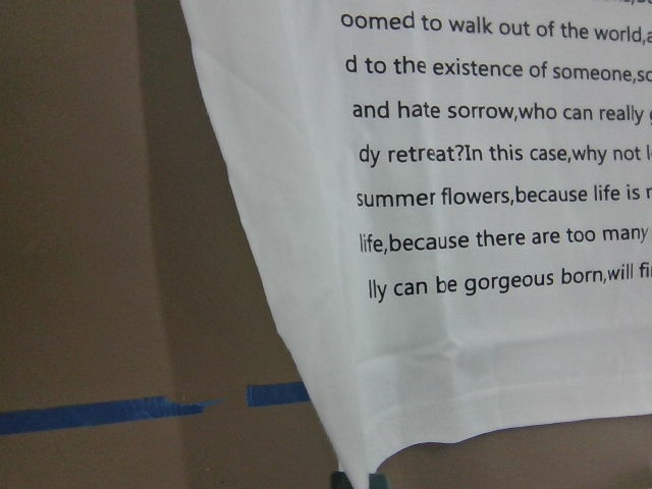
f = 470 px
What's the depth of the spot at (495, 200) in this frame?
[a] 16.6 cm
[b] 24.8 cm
[b]
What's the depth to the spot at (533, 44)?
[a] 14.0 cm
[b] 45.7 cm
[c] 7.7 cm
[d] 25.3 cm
[d]
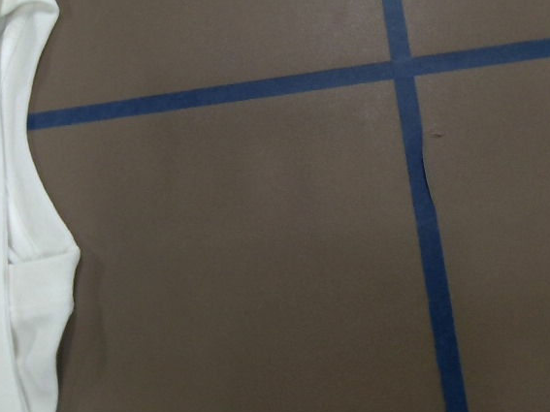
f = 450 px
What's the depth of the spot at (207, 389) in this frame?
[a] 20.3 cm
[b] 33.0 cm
[a]
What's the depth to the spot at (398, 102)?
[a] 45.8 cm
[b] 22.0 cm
[b]
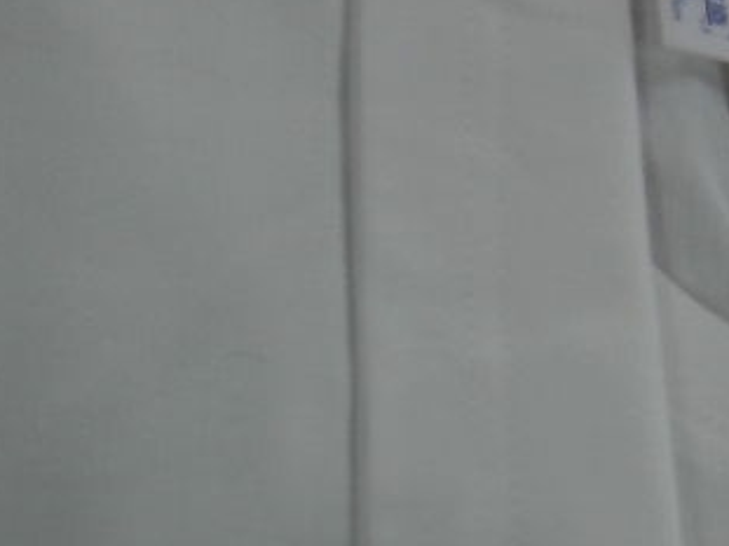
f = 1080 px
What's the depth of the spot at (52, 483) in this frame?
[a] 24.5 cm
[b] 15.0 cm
[b]
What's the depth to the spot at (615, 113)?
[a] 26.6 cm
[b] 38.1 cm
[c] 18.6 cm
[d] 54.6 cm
[c]
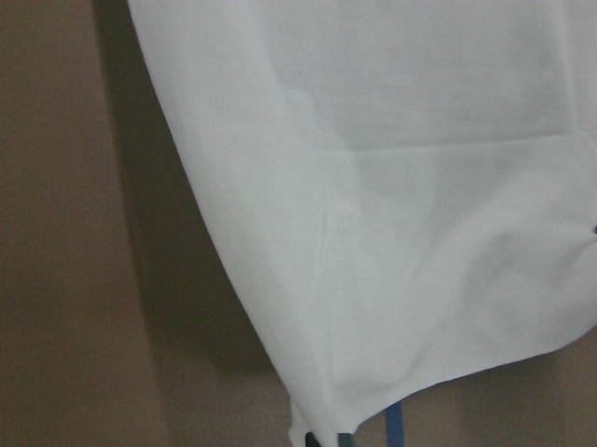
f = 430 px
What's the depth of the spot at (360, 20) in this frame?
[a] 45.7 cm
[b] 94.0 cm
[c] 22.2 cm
[c]
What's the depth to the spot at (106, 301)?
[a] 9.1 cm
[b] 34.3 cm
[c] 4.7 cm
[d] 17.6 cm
[d]
